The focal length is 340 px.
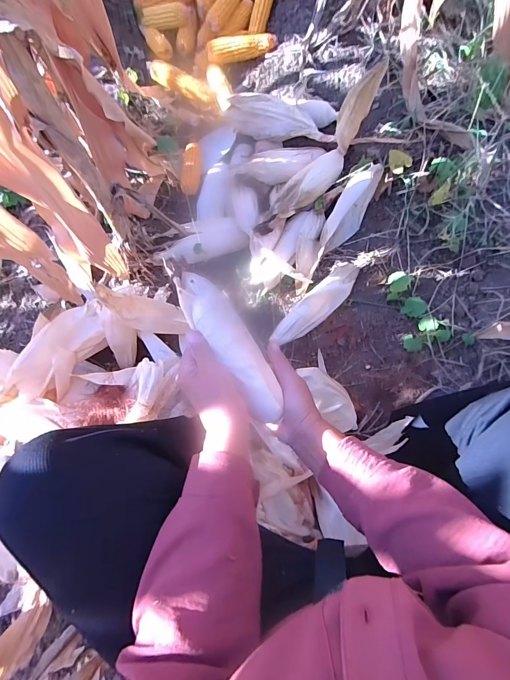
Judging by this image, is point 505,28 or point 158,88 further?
point 158,88

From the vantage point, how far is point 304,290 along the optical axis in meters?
0.775

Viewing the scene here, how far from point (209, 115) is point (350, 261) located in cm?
57.2

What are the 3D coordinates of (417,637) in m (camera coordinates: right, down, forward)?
(0.103, 0.189, 0.215)

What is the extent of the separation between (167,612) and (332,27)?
46.39 inches

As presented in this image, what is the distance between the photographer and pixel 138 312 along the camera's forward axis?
0.634m

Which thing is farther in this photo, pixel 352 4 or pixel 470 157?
pixel 352 4

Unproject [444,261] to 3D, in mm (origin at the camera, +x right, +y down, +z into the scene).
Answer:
(394, -164, 705)

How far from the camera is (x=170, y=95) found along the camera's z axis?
3.077 ft

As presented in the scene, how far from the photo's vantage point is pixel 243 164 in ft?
2.517

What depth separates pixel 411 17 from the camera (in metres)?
0.689

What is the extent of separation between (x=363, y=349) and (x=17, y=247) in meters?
0.639

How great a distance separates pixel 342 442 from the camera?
385 mm

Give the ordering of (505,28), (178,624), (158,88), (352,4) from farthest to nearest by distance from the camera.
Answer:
(158,88), (352,4), (505,28), (178,624)

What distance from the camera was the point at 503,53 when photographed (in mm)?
709

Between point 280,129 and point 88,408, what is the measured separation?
725 millimetres

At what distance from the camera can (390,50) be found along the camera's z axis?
2.726 feet

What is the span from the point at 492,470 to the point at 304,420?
0.194 m

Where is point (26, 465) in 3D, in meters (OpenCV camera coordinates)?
(-0.204, 0.111, 0.301)

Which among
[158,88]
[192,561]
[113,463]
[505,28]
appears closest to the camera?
[192,561]

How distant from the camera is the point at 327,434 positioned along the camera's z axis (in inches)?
15.42

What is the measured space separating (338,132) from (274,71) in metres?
0.372

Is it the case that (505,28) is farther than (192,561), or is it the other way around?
(505,28)
